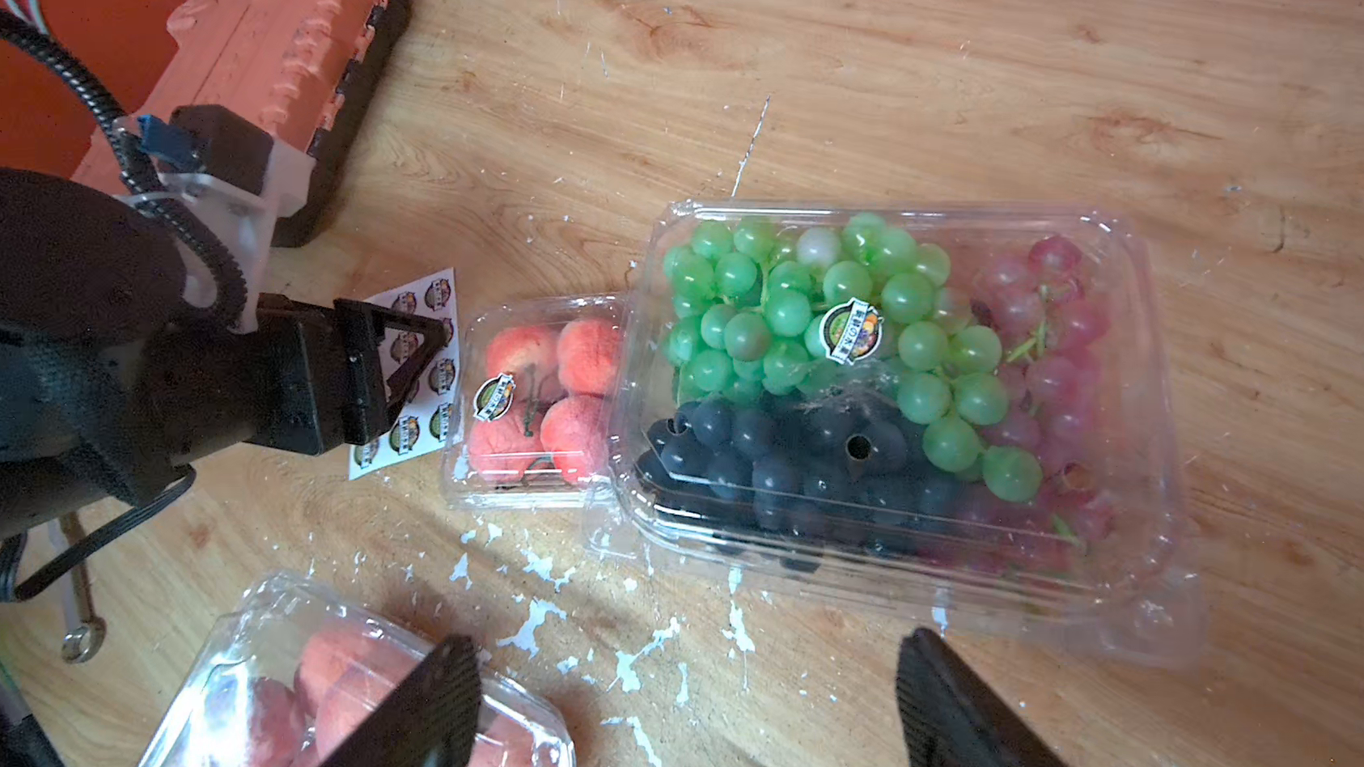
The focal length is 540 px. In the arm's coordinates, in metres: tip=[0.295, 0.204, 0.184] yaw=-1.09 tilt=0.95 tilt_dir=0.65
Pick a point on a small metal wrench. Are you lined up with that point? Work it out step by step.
Small metal wrench: pixel (85, 625)
Where the gripper would land if lowered vertically: (780, 651)
Error right in the image: about -0.403 m
Error up in the image: about 0.008 m
Image right, in the arm's axes = (cos(yaw), sin(yaw)) = (cos(-1.09), sin(-1.09)) = (0.462, -0.887)
Image up, in the arm's axes = (-sin(yaw), cos(yaw)) = (0.887, 0.462)
Move = error right * image right + error up * image up = -0.403 * (0.462, -0.887) + 0.008 * (0.887, 0.462) = (-0.179, 0.361) m
Goal = tip + move = (0.295, 0.204) + (-0.179, 0.361) = (0.116, 0.565) m
Length of the move = sqrt((-0.179)^2 + 0.361^2) = 0.403 m
Lined up (within 0.02 m)? 0.403 >= 0.02, so no
